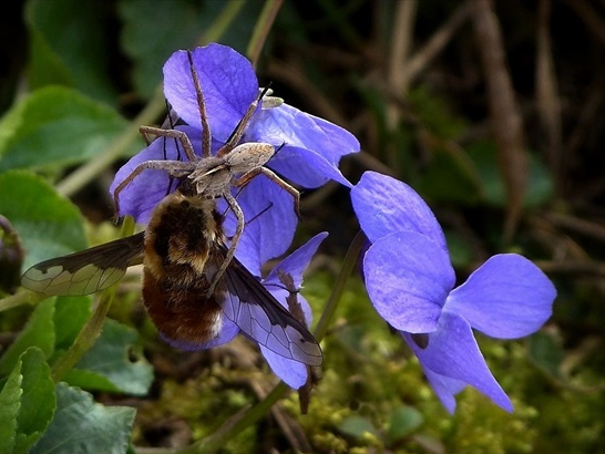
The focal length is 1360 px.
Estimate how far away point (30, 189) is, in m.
0.133
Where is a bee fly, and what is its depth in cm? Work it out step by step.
Location: (183, 279)
Edge pixels: (30, 268), (314, 337)
Apparent span = √((314 - 30)² + (337 - 268)²) = 292 px
Real span ≈ 2.2 cm
Distance = focal length × real span / apparent span = 1360 × 2.2 / 292 = 10.2 cm
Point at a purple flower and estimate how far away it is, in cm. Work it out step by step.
Location: (266, 125)
Edge pixels: (164, 92), (348, 185)
Apparent span = √((348 - 164)² + (185 - 92)²) = 206 px
Real span ≈ 1.6 cm
Distance = focal length × real span / apparent span = 1360 × 1.6 / 206 = 10.6 cm
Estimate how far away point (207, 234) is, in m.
0.101
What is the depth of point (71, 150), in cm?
15.0
